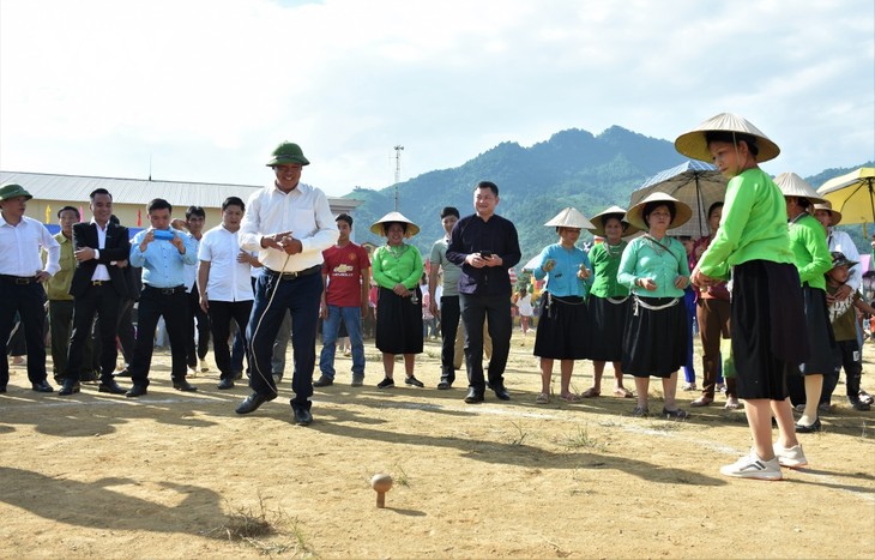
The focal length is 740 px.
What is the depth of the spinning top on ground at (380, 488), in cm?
357.2
